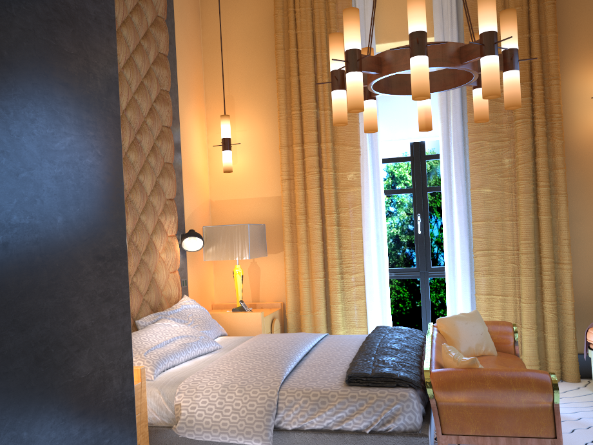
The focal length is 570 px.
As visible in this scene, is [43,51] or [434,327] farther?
[434,327]

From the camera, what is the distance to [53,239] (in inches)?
55.3

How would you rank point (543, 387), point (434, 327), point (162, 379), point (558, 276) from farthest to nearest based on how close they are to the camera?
point (558, 276)
point (434, 327)
point (162, 379)
point (543, 387)

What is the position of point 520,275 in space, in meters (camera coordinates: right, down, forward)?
(1.87, 0.44, 4.75)

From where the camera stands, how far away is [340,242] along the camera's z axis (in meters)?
5.14

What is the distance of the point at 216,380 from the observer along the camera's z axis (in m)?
3.07

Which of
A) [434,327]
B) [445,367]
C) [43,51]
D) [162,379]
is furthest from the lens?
[434,327]

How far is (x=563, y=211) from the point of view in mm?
4638

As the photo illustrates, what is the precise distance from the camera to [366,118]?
3642 millimetres

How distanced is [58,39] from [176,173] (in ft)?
11.0

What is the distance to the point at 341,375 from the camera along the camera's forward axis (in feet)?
10.1

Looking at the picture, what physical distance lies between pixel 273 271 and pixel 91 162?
12.9ft

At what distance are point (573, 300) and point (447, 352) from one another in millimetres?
2147

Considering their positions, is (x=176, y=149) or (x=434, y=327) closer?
(x=434, y=327)

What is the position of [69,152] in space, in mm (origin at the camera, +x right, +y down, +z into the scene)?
(-588, -181, 1488)

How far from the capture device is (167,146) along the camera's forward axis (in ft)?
15.0

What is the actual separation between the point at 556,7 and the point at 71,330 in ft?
15.9

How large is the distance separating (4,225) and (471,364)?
227 centimetres

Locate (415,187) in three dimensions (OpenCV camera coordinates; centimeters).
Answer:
(111, -33, 535)

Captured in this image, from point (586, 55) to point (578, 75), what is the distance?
0.18m

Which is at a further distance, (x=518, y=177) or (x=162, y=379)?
(x=518, y=177)

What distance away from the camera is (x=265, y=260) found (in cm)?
546

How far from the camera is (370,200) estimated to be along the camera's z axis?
5067 mm
